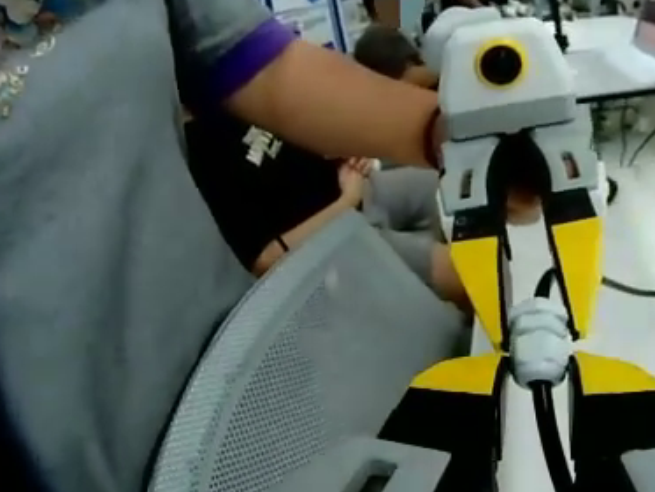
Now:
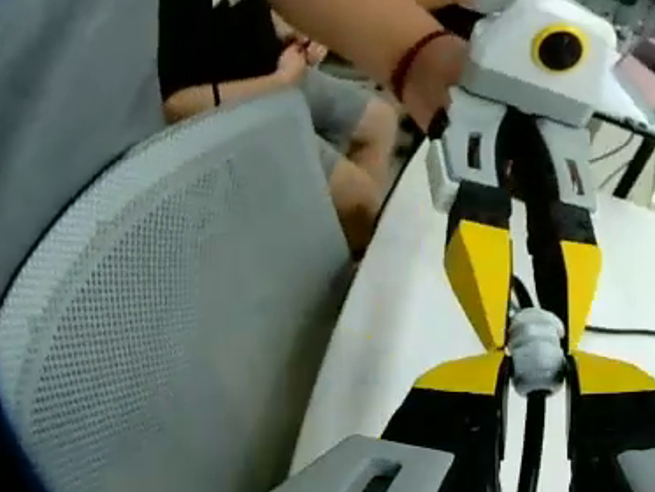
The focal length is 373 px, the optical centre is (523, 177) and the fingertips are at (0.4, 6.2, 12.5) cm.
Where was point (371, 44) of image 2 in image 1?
[394, 139]
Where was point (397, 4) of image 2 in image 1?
[397, 95]
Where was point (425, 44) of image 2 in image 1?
[437, 116]
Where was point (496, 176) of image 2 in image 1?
[486, 196]
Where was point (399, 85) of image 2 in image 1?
[433, 159]
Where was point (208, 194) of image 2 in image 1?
[310, 321]
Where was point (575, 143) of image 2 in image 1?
[570, 135]
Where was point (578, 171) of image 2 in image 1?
[575, 158]
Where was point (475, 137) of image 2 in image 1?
[467, 174]
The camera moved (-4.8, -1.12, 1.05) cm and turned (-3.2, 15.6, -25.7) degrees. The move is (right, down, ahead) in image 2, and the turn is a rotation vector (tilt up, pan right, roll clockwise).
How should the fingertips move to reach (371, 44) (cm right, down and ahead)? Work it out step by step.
Match in image 1: (394, 139)
Lens distortion: too large to triangulate
Estimated depth ≈ 25.4 cm
Right of the camera ≈ -11.6 cm
Down from the camera ≈ -10.1 cm
From the fingertips = (right, down, depth) - fingertips = (-11.6, -10.1, 25.4) - (0.4, 6.2, 12.5) = (-12.0, -16.3, 12.9) cm
Between the fingers? no
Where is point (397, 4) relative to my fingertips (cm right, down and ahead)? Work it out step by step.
Match in image 1: (397, 95)
Lens distortion: too large to triangulate
Estimated depth ≈ 25.3 cm
Right of the camera ≈ -9.7 cm
Down from the camera ≈ -13.3 cm
From the fingertips = (right, down, depth) - fingertips = (-9.7, -13.3, 25.3) - (0.4, 6.2, 12.5) = (-10.1, -19.5, 12.8) cm
Between the fingers? no
